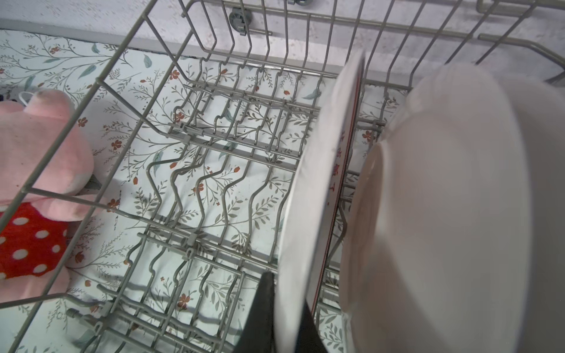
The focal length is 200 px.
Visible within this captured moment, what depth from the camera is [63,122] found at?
8.41 inches

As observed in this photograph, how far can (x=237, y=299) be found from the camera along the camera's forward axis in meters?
0.20

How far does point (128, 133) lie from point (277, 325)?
1.042 ft

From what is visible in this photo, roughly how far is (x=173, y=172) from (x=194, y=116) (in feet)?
0.26

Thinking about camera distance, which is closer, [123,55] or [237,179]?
[237,179]

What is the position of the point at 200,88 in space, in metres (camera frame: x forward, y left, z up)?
(0.289, 0.117, 0.114)

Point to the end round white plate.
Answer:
(315, 183)

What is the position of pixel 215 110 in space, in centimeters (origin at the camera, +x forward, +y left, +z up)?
(27.6, 9.1, 8.0)

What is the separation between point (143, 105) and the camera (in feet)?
0.96

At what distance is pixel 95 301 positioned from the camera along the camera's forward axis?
21.1 cm

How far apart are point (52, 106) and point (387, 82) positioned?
391 millimetres

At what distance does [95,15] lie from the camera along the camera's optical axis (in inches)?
13.99

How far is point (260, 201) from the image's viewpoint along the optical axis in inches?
9.02

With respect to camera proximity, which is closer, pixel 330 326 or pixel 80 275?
pixel 330 326

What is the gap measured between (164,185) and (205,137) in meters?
0.08

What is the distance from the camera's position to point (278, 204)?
0.23 meters

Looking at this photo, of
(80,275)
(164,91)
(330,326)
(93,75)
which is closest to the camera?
(330,326)

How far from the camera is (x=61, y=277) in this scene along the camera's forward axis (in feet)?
0.67
